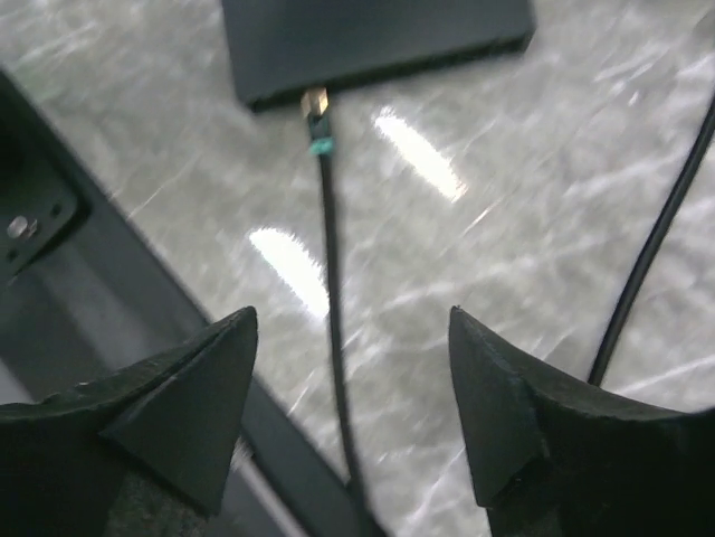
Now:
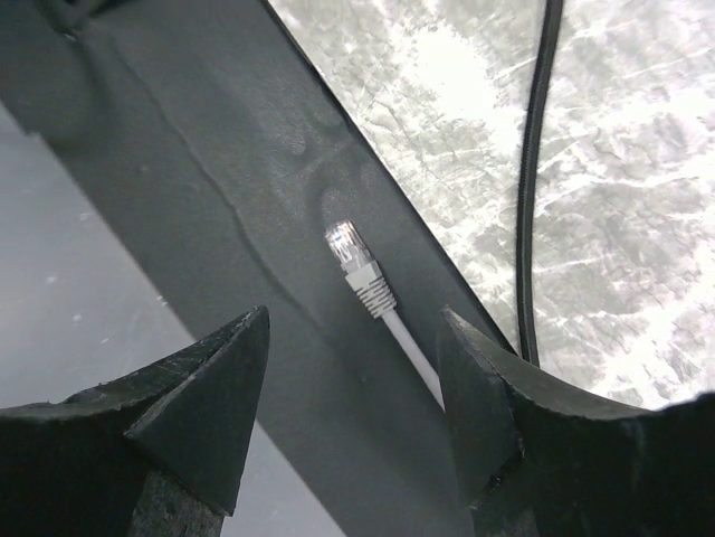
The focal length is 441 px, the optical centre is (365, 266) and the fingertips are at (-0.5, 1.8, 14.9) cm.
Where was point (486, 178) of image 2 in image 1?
[308, 353]
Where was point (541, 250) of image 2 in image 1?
[356, 404]
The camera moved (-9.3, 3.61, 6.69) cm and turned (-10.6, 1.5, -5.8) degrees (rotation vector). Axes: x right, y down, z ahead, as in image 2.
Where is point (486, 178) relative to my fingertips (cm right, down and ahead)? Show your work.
Match in image 1: (308, 353)
Lens distortion: small
Without the rotation = (308, 353) rotated by (10.6, -1.5, 5.8) degrees = (293, 264)
Disparity in x = 293 − 486 = -193 px
Pixels from centre = 293 − 365 = -72 px
Depth = (focal length × move right − pixels from centre × move ahead) ÷ disparity = (441 × (-9.3) − (-72) × 6.69) ÷ (-193) = (-4101.3 − (-481.68)) ÷ (-193) = -3619.62 ÷ (-193) = 18.8 cm
Right of the camera = (x − centre x) × depth ÷ focal length = (486 − 365) × 18.8 ÷ 441 = 5.2 cm
Down from the camera = (y − centre y) × depth ÷ focal length = (178 − 266) × 18.8 ÷ 441 = -3.8 cm
From the fingertips = (right, down, depth) − fingertips = (5.2, -3.8, 18.8) − (-0.5, 1.8, 14.9) = (5.7, -5.6, 3.9) cm
Is that point where the fingertips would close? no
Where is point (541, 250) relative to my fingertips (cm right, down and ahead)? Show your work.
Match in image 1: (356, 404)
Lens distortion: small
Without the rotation = (356, 404) rotated by (10.6, -1.5, 5.8) degrees = (336, 317)
Disparity in x = 336 − 541 = -205 px
Pixels from centre = 336 − 365 = -29 px
Depth = (focal length × move right − pixels from centre × move ahead) ÷ disparity = (441 × (-9.3) − (-29) × 6.69) ÷ (-205) = (-4101.3 − (-194.01)) ÷ (-205) = -3907.29 ÷ (-205) = 19.1 cm
Right of the camera = (x − centre x) × depth ÷ focal length = (541 − 365) × 19.1 ÷ 441 = 7.6 cm
Down from the camera = (y − centre y) × depth ÷ focal length = (250 − 266) × 19.1 ÷ 441 = -0.7 cm
From the fingertips = (right, down, depth) − fingertips = (7.6, -0.7, 19.1) − (-0.5, 1.8, 14.9) = (8.1, -2.5, 4.2) cm
Is that point where the fingertips would close? no
